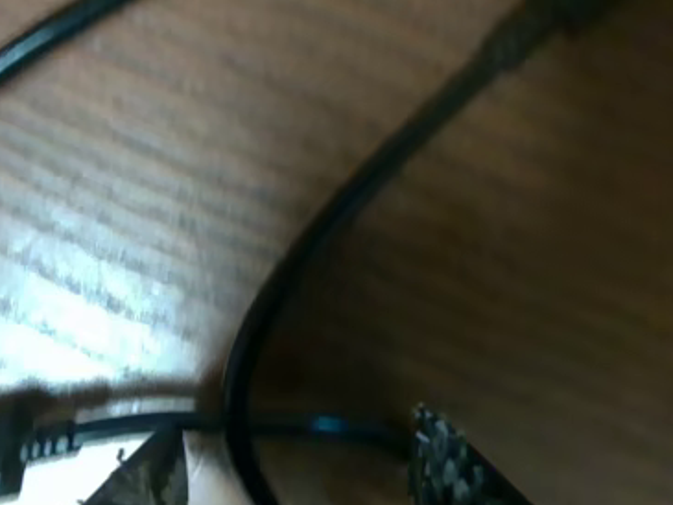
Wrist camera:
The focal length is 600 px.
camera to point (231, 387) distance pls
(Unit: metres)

Estimated at 0.101 metres.

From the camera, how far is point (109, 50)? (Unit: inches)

Somewhere near 3.5 inches.

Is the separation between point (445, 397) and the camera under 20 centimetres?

Yes.

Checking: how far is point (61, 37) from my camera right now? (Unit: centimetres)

It's 8.9 centimetres away.

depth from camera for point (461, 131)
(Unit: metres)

It's 0.096 metres away.

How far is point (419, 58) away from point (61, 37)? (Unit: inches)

Somewhere around 2.2 inches.

